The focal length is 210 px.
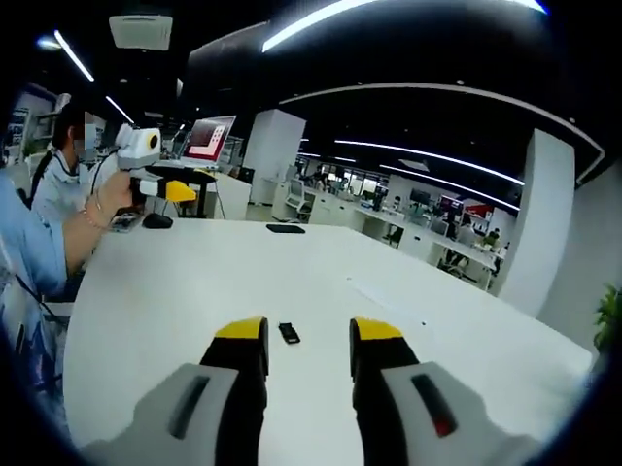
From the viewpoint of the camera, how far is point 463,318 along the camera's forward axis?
0.392 metres

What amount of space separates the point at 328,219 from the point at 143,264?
8.513 feet

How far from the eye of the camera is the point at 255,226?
719 millimetres

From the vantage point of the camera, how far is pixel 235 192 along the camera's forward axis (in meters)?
2.136

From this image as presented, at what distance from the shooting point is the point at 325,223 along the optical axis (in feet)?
9.367

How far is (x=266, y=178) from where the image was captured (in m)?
3.918

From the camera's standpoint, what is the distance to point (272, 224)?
2.662 ft

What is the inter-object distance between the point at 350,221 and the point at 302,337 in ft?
7.871

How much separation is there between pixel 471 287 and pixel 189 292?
95.5 cm

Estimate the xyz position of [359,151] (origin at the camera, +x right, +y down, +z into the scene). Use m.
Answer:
(1.063, -1.707, 4.130)

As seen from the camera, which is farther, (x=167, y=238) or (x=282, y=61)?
(x=282, y=61)

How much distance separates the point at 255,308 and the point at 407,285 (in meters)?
0.444

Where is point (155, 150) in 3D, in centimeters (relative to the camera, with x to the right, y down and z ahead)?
(-27.4, -14.3, 27.0)

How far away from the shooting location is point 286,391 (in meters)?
0.173

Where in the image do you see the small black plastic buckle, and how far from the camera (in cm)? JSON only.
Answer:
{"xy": [290, 333], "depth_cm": 26.7}

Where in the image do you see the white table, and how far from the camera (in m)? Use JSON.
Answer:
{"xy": [213, 282], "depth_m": 0.336}

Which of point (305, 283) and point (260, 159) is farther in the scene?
point (260, 159)

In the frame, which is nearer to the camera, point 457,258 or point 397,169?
point 457,258

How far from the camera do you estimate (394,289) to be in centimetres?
50.0
